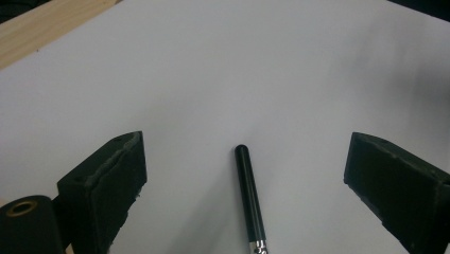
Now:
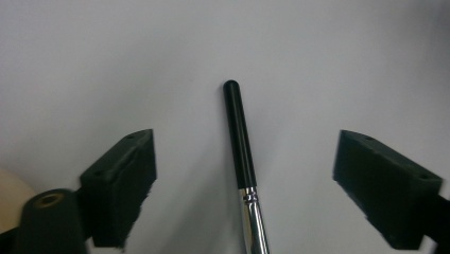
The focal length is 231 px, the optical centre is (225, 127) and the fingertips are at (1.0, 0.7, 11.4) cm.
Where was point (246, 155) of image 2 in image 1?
[256, 209]
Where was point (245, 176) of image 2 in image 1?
[255, 229]
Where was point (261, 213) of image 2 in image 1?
out of view
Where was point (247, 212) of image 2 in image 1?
out of view
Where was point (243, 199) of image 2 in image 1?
[254, 251]
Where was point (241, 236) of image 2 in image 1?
out of view
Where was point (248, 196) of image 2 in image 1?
[259, 249]
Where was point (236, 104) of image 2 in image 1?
[246, 164]
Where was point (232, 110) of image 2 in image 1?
[243, 170]
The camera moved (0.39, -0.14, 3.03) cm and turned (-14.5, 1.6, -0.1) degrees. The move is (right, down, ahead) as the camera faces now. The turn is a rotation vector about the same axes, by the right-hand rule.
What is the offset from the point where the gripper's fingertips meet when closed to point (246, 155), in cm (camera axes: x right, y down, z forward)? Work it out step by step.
Same point in image 1: (256, 209)
Lens distortion: small
Without the rotation = (256, 209) rotated by (14.5, -1.6, 0.1) degrees = (248, 147)
Shift in y = 147 - 155 = -8 px, too small to triangulate
Depth by eye ≈ 15.0 cm
Right of the camera = (x - centre x) * depth / focal length = (246 - 225) * 15.0 / 231 = 1.4 cm
Down from the camera = (y - centre y) * depth / focal length = (155 - 127) * 15.0 / 231 = 1.8 cm
Offset = (right, down, depth) - fingertips = (1.4, 1.8, 15.0) - (1.0, 0.7, 11.4) = (0.4, 1.1, 3.6) cm
If I closed now, would that point be between the fingertips? no
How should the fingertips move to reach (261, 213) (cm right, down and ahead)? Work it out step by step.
Same point in image 1: out of view, so can't triangulate
Depth by eye ≈ 14.3 cm
Right of the camera = (x - centre x) * depth / focal length = (261 - 225) * 14.3 / 231 = 2.2 cm
Down from the camera = (y - centre y) * depth / focal length = (213 - 127) * 14.3 / 231 = 5.3 cm
Offset = (right, down, depth) - fingertips = (2.2, 5.3, 14.3) - (1.0, 0.7, 11.4) = (1.2, 4.6, 2.9) cm
If I closed now, would that point be between the fingertips? no
